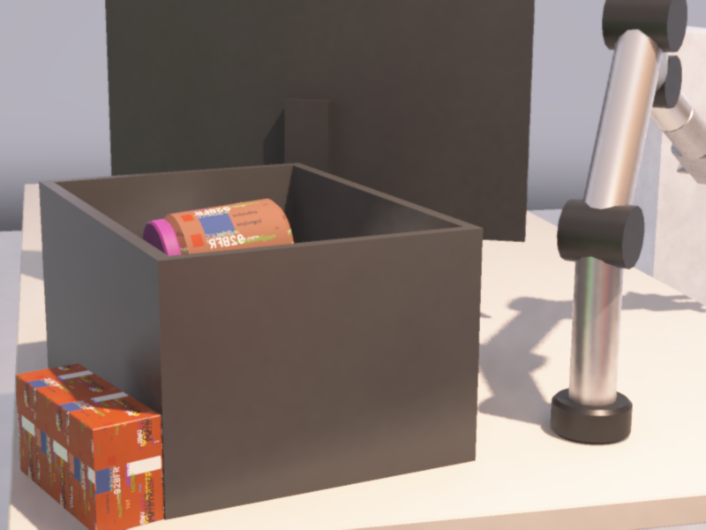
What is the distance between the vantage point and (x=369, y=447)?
1147mm

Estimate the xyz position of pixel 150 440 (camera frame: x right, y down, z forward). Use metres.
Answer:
(-0.164, 0.142, 1.051)

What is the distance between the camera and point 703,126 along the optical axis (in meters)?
1.532

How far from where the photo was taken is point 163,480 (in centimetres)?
106.6

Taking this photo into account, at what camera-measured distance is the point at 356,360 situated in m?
1.122

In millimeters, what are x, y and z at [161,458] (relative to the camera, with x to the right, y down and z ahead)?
(-157, 158, 1060)

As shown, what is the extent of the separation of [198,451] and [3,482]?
83.06 inches

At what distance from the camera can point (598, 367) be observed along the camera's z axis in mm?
1239

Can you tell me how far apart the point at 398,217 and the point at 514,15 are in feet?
1.280

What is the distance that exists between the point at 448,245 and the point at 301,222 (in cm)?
36.8

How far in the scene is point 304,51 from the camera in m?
1.595

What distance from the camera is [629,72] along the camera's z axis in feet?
4.035

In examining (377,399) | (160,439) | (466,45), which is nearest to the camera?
(160,439)

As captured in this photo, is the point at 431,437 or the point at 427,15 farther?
the point at 427,15

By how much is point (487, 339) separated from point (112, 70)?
0.585 m

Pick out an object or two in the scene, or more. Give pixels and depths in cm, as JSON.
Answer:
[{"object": "box", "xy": [91, 447], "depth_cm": 102.6}]

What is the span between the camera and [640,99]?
48.31 inches
